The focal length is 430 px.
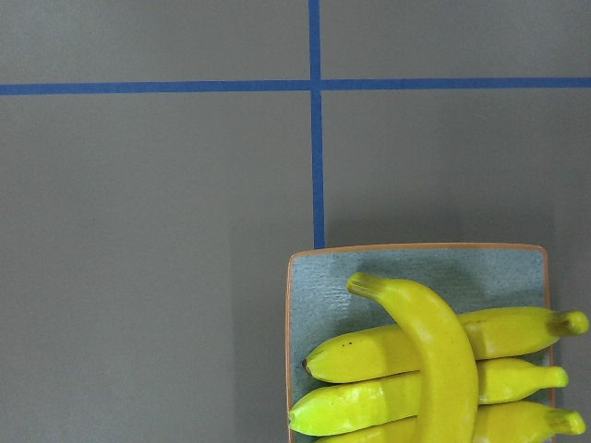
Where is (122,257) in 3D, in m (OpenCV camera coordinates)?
(-0.159, 0.031, 0.394)

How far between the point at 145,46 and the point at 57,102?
0.097 meters

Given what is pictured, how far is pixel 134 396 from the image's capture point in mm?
390

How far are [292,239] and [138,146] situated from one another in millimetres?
167

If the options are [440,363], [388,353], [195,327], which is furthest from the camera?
[195,327]

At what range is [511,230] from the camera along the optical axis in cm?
40.2

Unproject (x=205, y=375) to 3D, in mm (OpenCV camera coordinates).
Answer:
(-82, 139, 392)

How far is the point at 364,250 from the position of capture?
340 mm

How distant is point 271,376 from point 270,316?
0.179 ft

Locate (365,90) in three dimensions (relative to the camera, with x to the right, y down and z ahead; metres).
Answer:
(0.066, -0.125, 0.405)

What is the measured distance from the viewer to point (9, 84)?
15.67 inches

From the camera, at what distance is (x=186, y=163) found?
15.69 inches

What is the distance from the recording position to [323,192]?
400mm

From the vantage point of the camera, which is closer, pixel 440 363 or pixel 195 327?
pixel 440 363

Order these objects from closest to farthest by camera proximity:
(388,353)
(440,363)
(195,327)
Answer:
1. (440,363)
2. (388,353)
3. (195,327)

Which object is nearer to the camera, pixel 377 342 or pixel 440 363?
pixel 440 363

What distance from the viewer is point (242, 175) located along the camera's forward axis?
399mm

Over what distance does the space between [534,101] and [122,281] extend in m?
0.422

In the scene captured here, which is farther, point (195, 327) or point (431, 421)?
point (195, 327)

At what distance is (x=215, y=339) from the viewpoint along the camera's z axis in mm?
394

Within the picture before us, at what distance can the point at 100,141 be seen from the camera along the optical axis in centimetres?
39.8

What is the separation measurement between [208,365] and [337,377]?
13.1cm

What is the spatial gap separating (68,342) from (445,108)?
0.412 m
